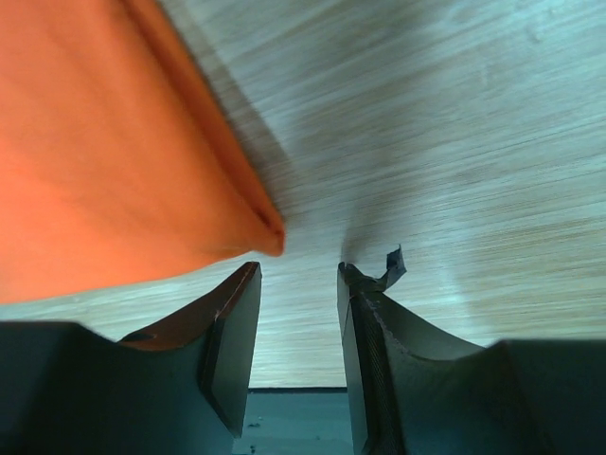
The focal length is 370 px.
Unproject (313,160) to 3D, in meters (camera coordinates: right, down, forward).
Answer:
(0.003, -0.022, 0.123)

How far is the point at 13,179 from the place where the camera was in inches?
5.71

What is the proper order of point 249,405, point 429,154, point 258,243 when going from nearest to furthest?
point 429,154 < point 258,243 < point 249,405

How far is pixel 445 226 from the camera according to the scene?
12.8 cm

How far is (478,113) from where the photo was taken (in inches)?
3.97

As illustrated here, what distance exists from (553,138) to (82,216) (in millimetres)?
169

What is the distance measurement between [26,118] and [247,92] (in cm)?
7.9

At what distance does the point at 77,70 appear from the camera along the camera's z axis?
112mm

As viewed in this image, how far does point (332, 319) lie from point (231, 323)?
98 mm

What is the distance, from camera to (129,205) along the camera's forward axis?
145mm

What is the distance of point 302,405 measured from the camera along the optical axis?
0.807 ft

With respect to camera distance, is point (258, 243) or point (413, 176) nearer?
point (413, 176)

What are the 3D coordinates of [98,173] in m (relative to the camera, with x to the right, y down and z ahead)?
(-0.077, -0.020, 0.137)

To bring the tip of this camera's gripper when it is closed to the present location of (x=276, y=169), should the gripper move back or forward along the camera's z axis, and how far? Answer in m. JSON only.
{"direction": "back", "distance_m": 0.021}

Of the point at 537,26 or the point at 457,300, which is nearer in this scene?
the point at 537,26

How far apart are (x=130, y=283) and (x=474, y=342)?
0.166 metres

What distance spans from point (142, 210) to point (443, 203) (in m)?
0.112

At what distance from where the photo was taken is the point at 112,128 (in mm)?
122

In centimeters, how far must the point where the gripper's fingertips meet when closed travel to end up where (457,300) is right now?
6.7

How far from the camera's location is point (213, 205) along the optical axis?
0.438 feet

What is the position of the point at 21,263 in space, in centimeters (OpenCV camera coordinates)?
(-14.2, 1.8, 18.3)

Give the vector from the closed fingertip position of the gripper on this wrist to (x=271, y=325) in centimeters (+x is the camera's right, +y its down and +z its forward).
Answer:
(-1.5, 3.4, 4.6)

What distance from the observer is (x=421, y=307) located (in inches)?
6.26

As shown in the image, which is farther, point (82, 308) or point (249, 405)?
point (249, 405)

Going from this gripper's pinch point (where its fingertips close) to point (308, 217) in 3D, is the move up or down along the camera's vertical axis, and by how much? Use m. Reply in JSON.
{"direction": "up", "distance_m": 0.022}

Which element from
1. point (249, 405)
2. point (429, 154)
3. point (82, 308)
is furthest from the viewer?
point (249, 405)

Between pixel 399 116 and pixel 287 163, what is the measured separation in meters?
0.040
